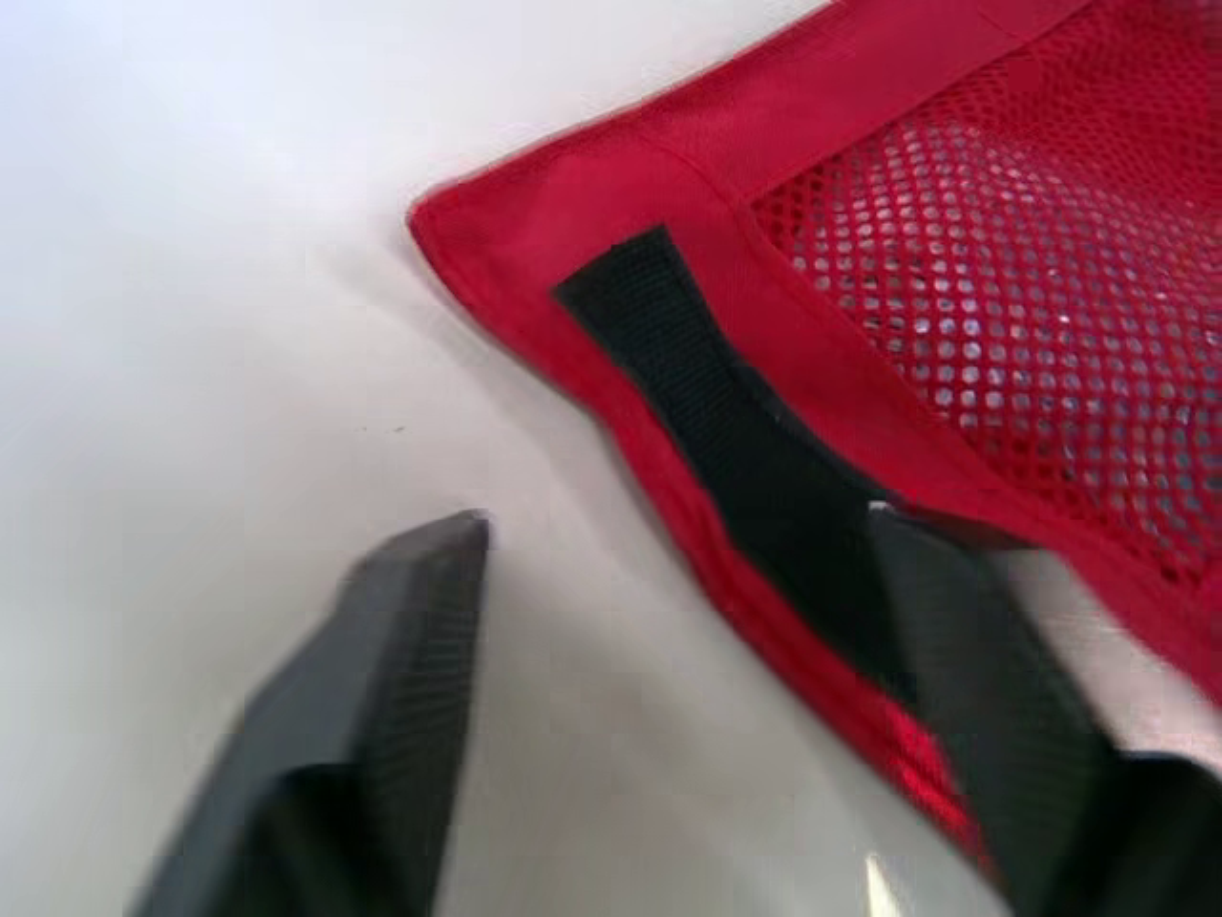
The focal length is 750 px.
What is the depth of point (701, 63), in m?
0.157
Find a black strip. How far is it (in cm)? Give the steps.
Location: (791, 501)
Opposite edges: (719, 507), (808, 433)
Span in the image = √((808 - 719)² + (507 - 433)²) = 116 px
Physical span ≈ 1.9 cm
Depth = focal length × physical span / span in the image = 750 × 1.9 / 116 = 12.3 cm
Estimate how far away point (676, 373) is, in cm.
12.1
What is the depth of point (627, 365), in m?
0.121
